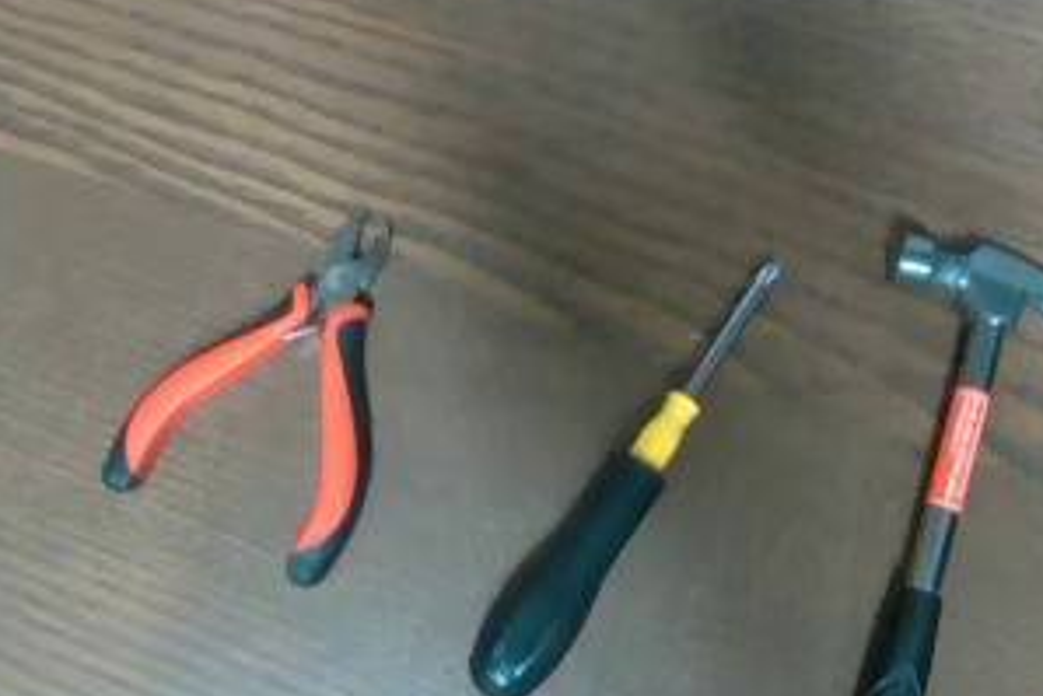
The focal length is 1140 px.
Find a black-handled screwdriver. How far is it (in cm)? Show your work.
Location: (540, 613)
Endpoints: (485, 695), (773, 264)
Span in pixels = sqrt((773 - 485)**2 + (695 - 264)**2) = 518 px
Physical span ~ 15.1 cm
Depth = focal length * physical span / span in pixels = 1140 * 15.1 / 518 = 33.2 cm
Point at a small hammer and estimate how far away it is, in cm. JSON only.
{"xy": [999, 285], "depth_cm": 33.1}
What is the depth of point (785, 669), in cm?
31.8
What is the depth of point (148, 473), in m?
0.339
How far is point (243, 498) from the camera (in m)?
0.336
